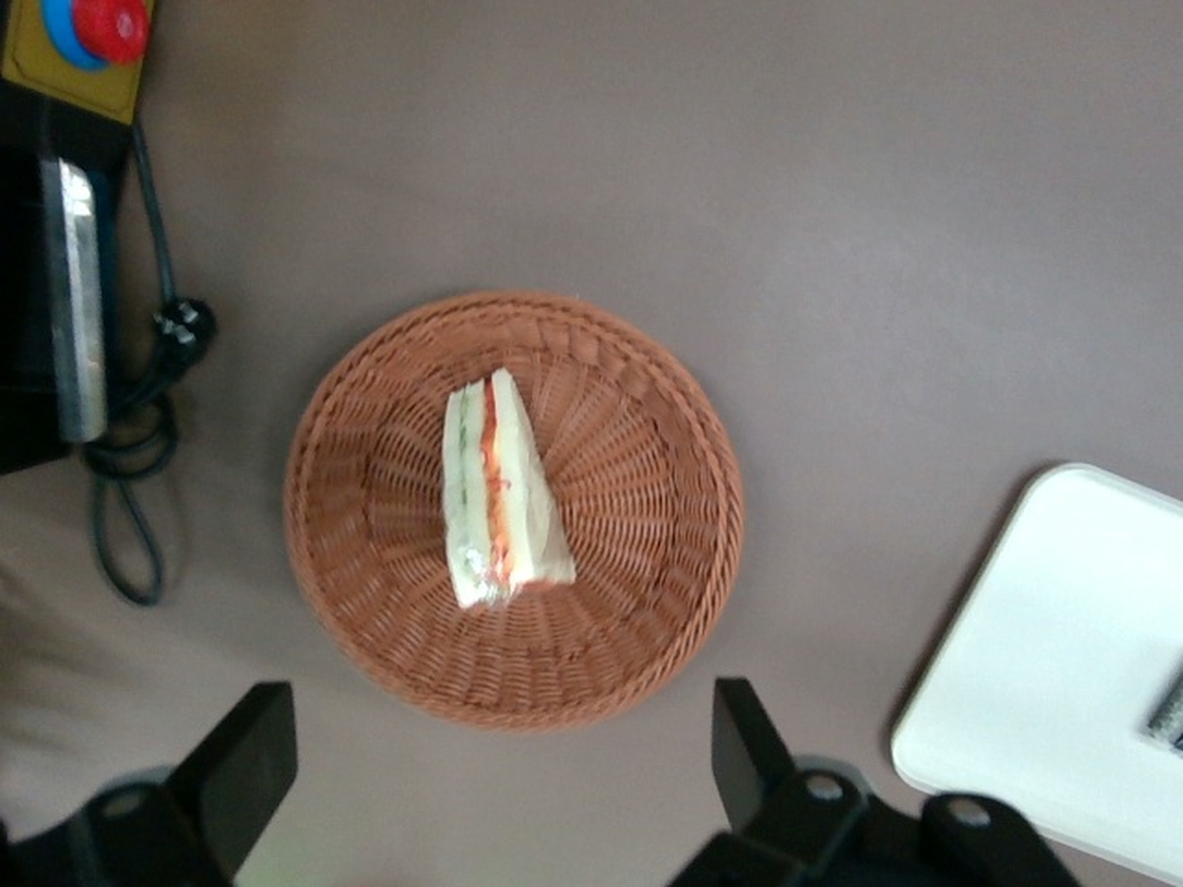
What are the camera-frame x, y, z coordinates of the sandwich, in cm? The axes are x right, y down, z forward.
(-5.1, 5.0, 40.9)
